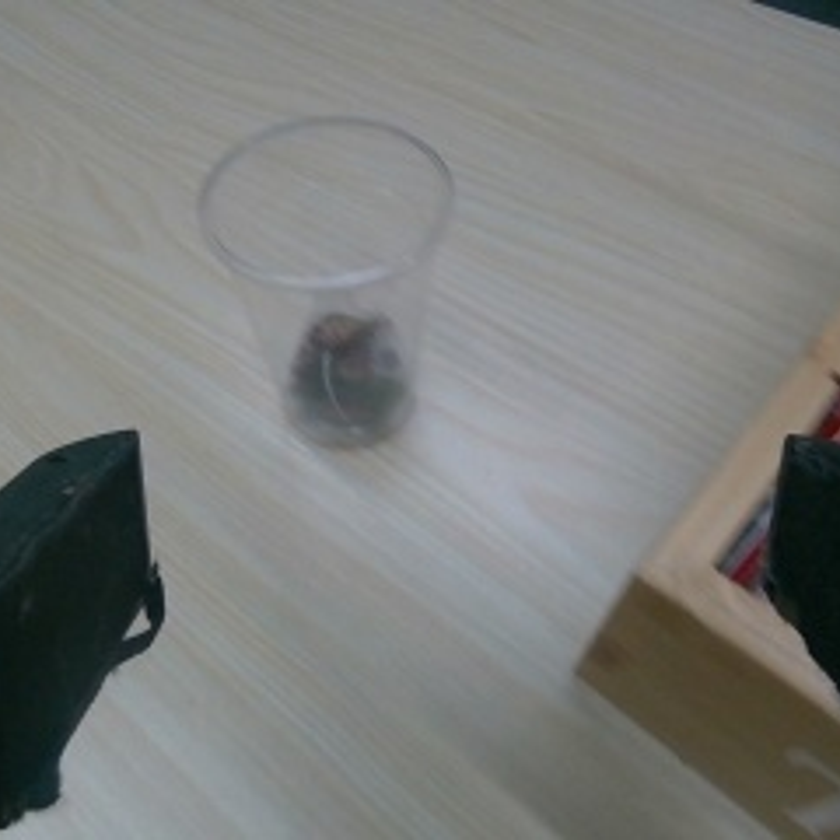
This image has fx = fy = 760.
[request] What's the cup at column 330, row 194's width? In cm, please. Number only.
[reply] 6
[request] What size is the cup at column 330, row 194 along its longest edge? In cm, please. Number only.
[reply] 10
